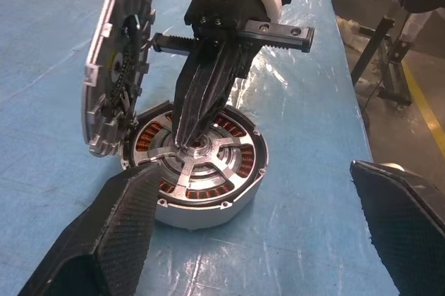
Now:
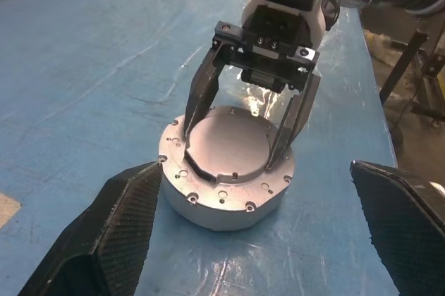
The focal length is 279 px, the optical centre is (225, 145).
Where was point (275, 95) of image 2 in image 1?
[247, 81]
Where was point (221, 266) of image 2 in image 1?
[193, 267]
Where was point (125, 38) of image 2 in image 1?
[83, 17]
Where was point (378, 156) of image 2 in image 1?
[352, 142]
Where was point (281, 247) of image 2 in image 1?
[257, 242]
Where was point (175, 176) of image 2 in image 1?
hidden
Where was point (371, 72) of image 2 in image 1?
[343, 56]
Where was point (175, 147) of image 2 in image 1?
moved
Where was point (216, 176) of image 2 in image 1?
moved
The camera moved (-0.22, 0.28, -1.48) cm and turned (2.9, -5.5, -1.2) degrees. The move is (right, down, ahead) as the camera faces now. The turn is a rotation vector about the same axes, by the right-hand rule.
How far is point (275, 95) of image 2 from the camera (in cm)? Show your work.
Match in image 1: (247, 81)
Lens distortion: small
Without the rotation = (247, 81) rotated by (-2.9, 5.5, 1.2) degrees = (275, 96)
Shift in y = 96 - 95 = 1 px, too small to triangulate
Estimated depth ≈ 30.3 cm
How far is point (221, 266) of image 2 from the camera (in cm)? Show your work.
Match in image 1: (193, 267)
Lens distortion: small
Without the rotation = (193, 267) rotated by (-2.9, 5.5, 1.2) degrees = (217, 283)
Shift in y = 283 - 266 = 17 px
Pixels from centre = 283 - 145 = 138 px
Depth = (focal length · move down - pixels from centre · move ahead) / shift = (279 · 0.28 - 138 · (-1.48)) / 17 = (78.12 - (-204.24)) / 17 = 282.36 / 17 = 16.6 cm
